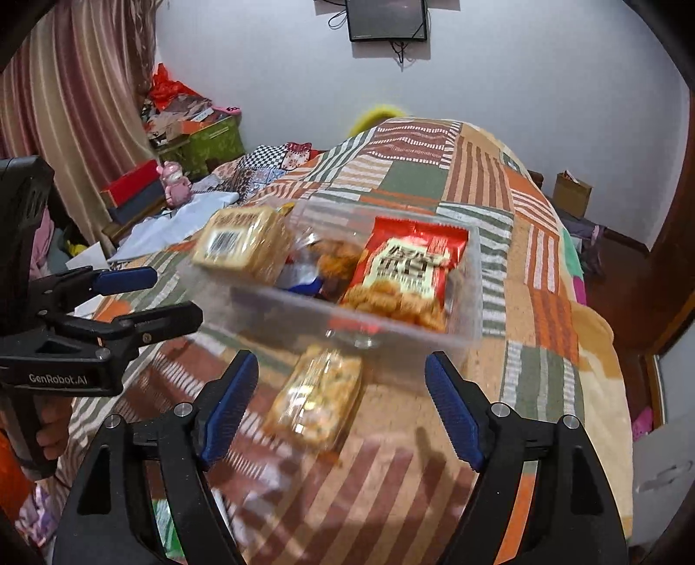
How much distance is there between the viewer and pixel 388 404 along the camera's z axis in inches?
7.53

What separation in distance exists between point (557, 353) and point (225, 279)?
31.4cm

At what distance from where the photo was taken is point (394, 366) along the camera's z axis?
0.188 m

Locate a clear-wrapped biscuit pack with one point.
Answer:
(243,239)

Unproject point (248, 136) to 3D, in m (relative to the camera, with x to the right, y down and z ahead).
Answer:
(-0.651, -1.086, 1.619)

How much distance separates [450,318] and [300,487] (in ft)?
0.538

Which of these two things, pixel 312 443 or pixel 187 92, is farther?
pixel 187 92

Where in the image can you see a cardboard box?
[574, 191]

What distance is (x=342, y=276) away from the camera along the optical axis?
0.215m

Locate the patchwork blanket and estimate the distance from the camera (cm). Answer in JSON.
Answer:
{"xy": [413, 178], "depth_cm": 44.5}

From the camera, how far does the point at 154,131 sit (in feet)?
4.088

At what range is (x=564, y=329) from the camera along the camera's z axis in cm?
21.8

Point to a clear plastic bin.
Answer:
(474, 278)

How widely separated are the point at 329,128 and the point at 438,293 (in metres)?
1.611

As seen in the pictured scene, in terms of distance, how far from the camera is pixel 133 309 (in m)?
0.291

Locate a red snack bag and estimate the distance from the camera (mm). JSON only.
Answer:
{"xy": [404, 274], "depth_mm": 188}

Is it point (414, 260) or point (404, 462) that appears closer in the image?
point (404, 462)

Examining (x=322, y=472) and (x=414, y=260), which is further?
(x=414, y=260)

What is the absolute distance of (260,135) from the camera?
1.596 meters

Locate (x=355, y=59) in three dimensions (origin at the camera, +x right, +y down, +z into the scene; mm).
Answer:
(83, -1253, 1070)

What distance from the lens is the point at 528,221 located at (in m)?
0.348

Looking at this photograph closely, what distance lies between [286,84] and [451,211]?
1.531m
